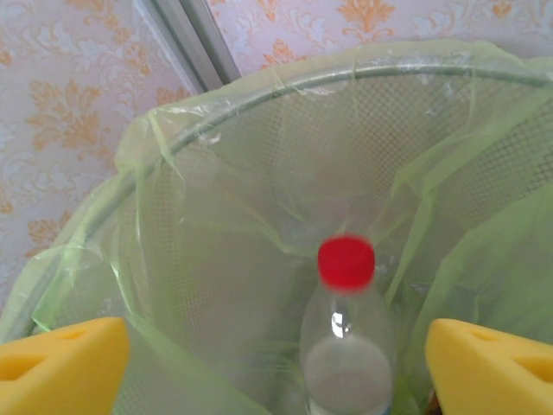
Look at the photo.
Q: Need to know: does aligning with the light-green bag at (216, 216) require a leftward move of the jaws?
A: Yes
Q: What's the approach-axis offset to the light-green bag at (216, 216) from the fingertips? A rough figure will do.
A: 13 cm
